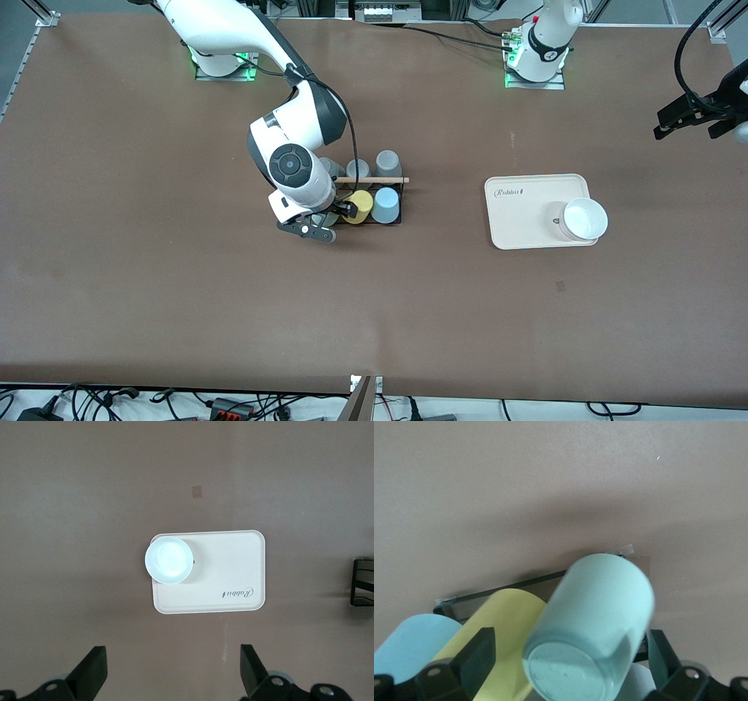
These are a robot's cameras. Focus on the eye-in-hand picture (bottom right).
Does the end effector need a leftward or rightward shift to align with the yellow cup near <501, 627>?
left
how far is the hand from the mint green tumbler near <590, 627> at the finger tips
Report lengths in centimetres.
2.9 centimetres
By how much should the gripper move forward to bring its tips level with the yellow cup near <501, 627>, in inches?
0.4 inches
